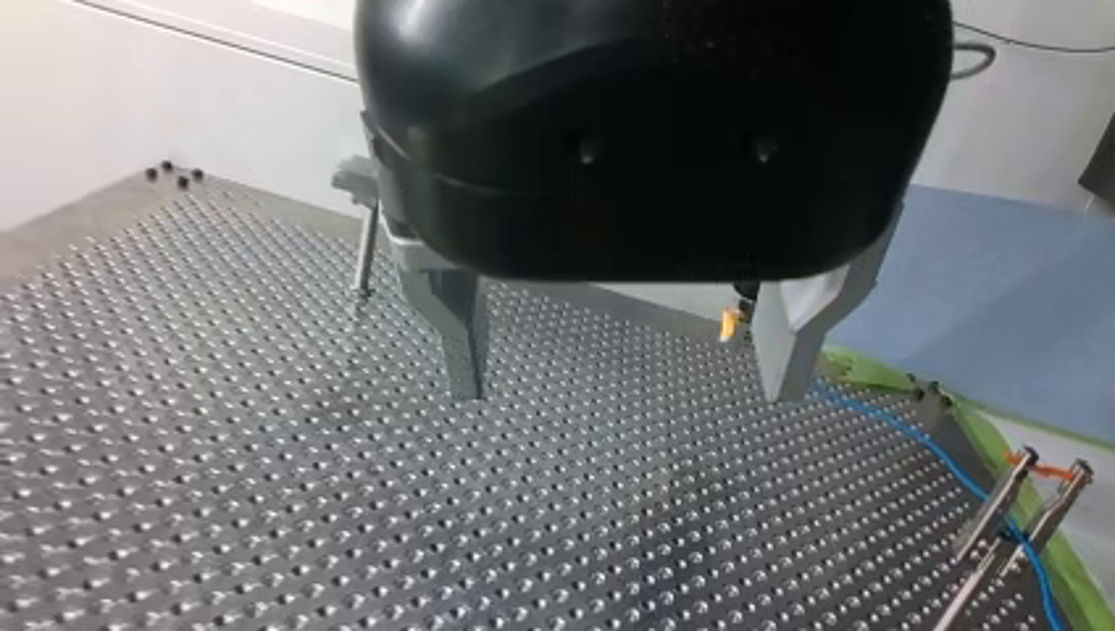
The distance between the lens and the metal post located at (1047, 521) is 35.2 centimeters.
